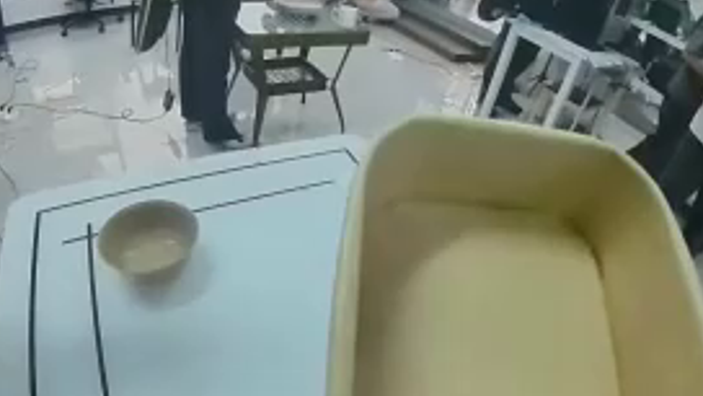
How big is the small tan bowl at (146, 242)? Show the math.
Physical size: about 10.7 cm
Opposite edges: (122, 276), (175, 202)
Apparent size = sqrt((175 - 122)^2 + (276 - 202)^2) = 91 px
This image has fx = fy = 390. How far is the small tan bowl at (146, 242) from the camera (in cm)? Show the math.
Depth = focal length * physical size / apparent size = 390 * 10.7 / 91 = 45.9 cm
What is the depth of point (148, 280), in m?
0.40
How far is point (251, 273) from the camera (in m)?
0.46
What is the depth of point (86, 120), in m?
2.04
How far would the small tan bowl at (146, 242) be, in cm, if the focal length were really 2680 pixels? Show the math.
Depth = focal length * physical size / apparent size = 2680 * 10.7 / 91 = 315.1 cm
